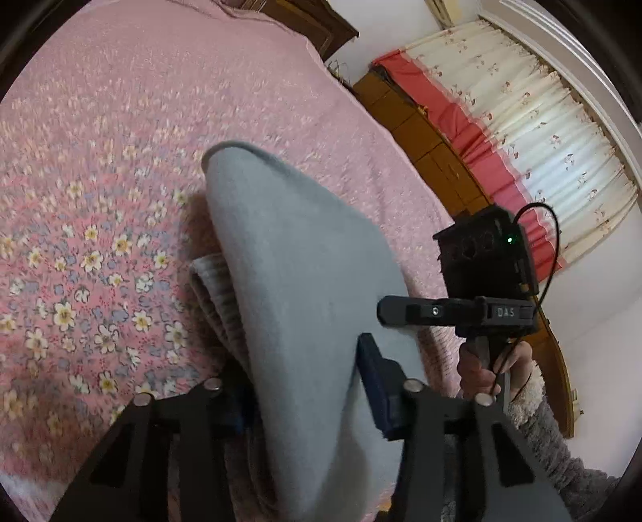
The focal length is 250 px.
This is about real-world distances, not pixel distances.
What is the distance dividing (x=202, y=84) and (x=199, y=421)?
0.329 m

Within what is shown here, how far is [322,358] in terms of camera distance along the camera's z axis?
9.8cm

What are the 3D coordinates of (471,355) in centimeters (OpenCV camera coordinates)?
(14.4, 7.5, 18.1)

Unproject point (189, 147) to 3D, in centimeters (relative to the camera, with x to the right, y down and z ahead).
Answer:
(-9.8, -9.9, 16.2)

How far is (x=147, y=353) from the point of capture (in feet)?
0.300

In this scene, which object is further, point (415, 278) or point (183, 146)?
point (415, 278)

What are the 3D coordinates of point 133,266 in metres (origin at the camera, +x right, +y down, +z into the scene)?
(-0.091, -0.003, 0.103)

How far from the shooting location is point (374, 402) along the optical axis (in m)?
0.085

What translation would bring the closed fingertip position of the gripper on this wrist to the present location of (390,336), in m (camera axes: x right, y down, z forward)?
(0.051, 0.006, 0.021)

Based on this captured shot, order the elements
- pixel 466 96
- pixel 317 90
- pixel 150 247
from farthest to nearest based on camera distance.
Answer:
pixel 466 96 → pixel 317 90 → pixel 150 247

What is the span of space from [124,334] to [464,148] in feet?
6.764

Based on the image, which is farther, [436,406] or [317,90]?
[317,90]

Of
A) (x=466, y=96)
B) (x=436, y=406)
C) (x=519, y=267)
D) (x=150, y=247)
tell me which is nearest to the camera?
(x=436, y=406)

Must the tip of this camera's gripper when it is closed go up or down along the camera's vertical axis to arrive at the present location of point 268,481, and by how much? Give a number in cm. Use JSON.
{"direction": "down", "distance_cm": 6.2}

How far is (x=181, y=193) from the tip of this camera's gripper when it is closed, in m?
0.123

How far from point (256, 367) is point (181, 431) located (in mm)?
36

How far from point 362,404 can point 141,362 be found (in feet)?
0.356

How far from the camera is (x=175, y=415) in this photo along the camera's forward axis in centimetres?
6.1

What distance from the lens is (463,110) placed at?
142.4cm

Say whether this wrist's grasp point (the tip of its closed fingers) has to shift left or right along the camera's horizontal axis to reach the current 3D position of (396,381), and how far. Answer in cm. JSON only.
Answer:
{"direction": "right", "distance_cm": 3.2}

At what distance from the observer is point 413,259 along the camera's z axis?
1.215ft

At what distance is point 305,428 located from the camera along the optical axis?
0.079 meters

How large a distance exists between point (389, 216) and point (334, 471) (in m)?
0.366

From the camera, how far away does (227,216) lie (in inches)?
3.76

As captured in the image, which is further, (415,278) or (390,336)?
(415,278)

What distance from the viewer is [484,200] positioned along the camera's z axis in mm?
1274

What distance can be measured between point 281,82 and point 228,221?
18.20 inches
